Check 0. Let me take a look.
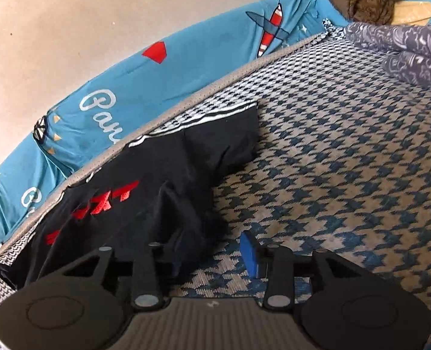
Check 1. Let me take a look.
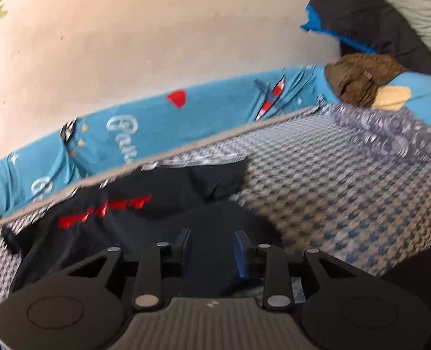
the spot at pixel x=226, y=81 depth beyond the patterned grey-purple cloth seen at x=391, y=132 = 339 millimeters
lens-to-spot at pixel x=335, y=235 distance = 245 millimeters
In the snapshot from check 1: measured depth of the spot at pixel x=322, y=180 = 357 millimeters
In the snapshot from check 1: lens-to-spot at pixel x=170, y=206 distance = 373 millimeters
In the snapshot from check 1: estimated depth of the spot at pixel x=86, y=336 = 36 millimeters
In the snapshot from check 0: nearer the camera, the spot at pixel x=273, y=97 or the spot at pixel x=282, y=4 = the spot at pixel x=273, y=97
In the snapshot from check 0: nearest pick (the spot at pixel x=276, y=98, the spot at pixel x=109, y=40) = the spot at pixel x=276, y=98
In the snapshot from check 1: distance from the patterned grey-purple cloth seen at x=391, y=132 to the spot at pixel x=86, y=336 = 474 millimeters
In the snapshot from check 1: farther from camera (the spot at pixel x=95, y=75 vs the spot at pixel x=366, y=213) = the spot at pixel x=95, y=75
